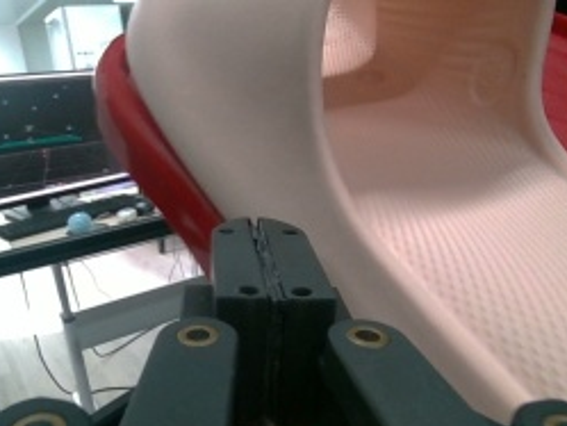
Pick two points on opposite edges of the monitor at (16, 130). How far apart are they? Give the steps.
True size ~ 35.8 cm
Edge pixels: (10, 77), (25, 206)
Apparent size = sqrt((25 - 10)**2 + (206 - 77)**2) = 130 px
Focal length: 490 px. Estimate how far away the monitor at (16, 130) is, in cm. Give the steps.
Distance from the camera = focal length * true size / apparent size = 490 * 35.8 / 130 = 134.9 cm
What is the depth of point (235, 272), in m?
0.093
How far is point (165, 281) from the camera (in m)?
1.819
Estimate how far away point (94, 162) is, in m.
1.576
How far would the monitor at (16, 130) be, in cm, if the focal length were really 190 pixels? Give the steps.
Distance from the camera = focal length * true size / apparent size = 190 * 35.8 / 130 = 52.3 cm
